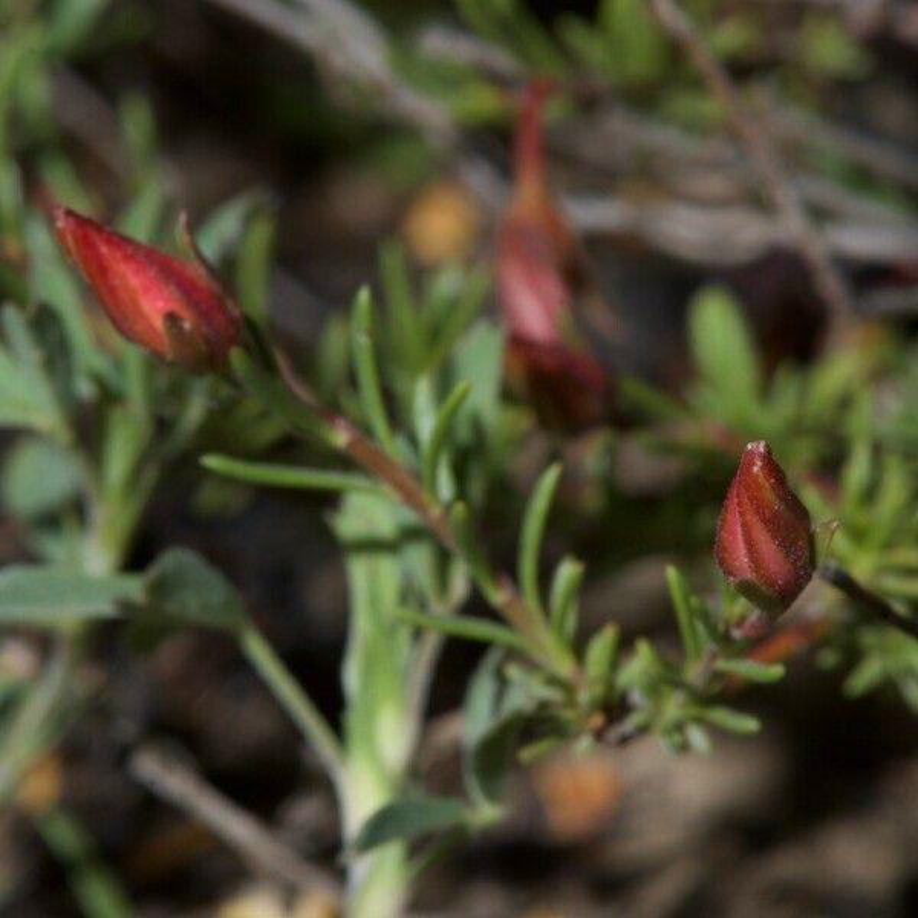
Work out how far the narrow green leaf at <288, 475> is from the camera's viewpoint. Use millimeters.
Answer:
100mm
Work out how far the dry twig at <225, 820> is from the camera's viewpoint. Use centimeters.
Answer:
12.9cm
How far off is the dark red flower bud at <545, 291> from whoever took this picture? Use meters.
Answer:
0.117m
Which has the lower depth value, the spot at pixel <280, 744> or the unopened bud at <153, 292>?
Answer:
the unopened bud at <153, 292>
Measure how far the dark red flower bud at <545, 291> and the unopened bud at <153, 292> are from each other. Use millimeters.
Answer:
31mm
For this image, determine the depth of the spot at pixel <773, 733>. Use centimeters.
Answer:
15.0cm
